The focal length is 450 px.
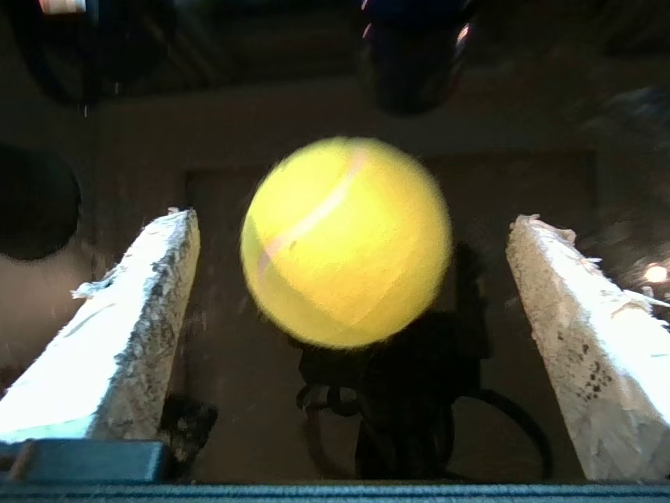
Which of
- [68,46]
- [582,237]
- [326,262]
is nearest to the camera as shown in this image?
[326,262]

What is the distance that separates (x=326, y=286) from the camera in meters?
0.129

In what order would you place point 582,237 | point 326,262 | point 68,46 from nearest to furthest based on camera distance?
point 326,262 < point 582,237 < point 68,46

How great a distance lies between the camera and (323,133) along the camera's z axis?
20.2 centimetres

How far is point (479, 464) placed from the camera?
0.183 metres

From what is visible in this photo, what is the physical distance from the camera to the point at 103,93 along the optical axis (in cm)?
21.5

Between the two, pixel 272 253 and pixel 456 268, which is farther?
pixel 456 268

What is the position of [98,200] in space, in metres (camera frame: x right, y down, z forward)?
(-0.114, -0.024, 0.210)

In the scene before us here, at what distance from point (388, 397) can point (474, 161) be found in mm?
106

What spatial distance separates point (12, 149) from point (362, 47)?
7.09 inches

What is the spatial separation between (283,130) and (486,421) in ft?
0.496

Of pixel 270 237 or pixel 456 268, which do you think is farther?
pixel 456 268

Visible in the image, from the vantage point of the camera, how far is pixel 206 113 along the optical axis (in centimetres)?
20.9

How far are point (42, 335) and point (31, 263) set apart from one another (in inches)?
1.42

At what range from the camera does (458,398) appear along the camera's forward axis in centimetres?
18.5

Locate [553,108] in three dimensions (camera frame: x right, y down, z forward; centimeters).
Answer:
(9.1, -6.0, 19.1)

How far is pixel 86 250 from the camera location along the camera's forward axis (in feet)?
0.688

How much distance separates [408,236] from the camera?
0.438ft

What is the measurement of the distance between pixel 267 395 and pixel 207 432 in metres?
0.034

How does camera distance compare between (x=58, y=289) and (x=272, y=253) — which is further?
(x=58, y=289)

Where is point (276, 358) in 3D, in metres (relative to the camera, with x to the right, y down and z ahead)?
(-0.026, 0.046, 0.194)

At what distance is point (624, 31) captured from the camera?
189mm

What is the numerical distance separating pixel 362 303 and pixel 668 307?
13.2 centimetres
